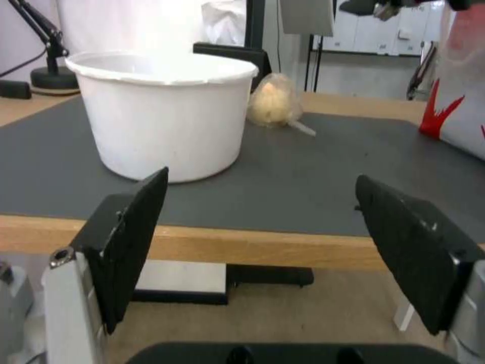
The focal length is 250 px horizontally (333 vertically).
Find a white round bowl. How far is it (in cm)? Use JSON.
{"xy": [161, 110], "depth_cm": 25.1}
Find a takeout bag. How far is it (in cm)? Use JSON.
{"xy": [460, 101], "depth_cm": 41.1}
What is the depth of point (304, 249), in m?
0.24
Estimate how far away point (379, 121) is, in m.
0.58
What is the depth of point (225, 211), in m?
0.27
